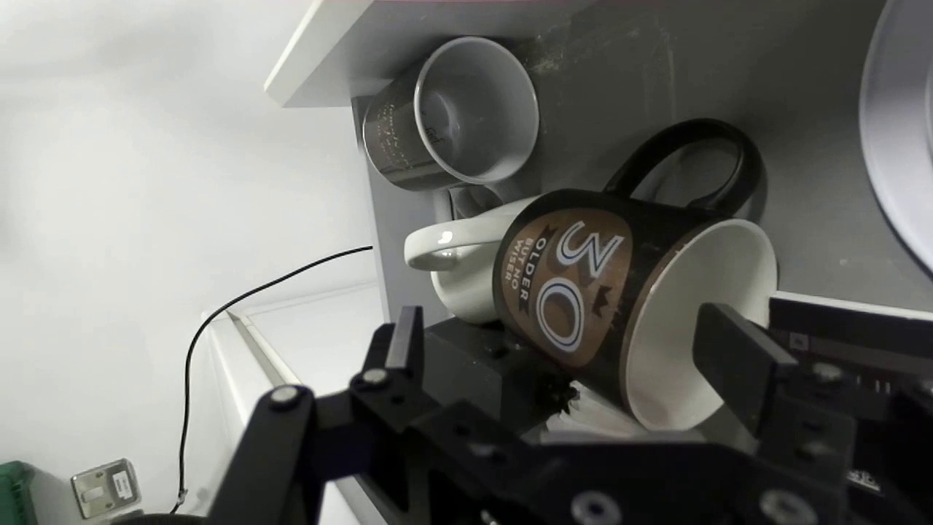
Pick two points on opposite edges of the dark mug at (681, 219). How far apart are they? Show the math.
Actual size ≈ 12.1 cm
Opposite edges: (573, 375), (742, 133)
Apparent size = √((742 - 573)² + (375 - 133)²) = 295 px
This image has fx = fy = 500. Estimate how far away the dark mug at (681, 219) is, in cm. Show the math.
Depth = focal length · actual size / apparent size = 500 · 12.1 / 295 = 20.5 cm
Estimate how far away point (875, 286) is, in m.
0.182
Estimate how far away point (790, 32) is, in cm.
19.3
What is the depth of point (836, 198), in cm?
18.9
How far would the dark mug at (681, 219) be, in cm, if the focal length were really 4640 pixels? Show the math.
Depth = focal length · actual size / apparent size = 4640 · 12.1 / 295 = 190.3 cm
